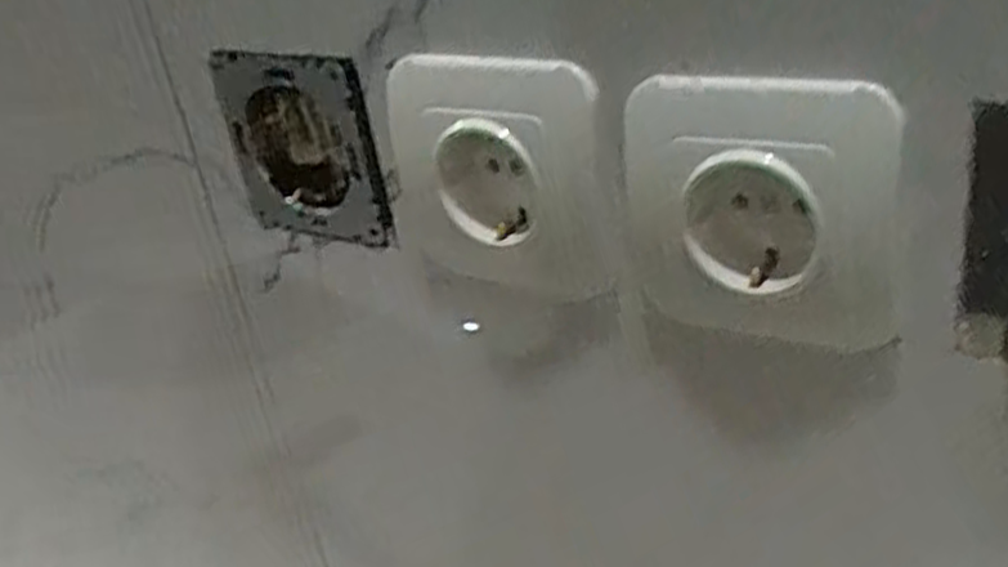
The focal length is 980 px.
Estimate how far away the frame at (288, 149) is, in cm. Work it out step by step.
Edges: (212, 51), (386, 247)
Real size ~ 10.1 cm
Apparent size = sqrt((386 - 212)**2 + (247 - 51)**2) = 262 px
Distance from the camera = focal length * real size / apparent size = 980 * 10.1 / 262 = 37.8 cm
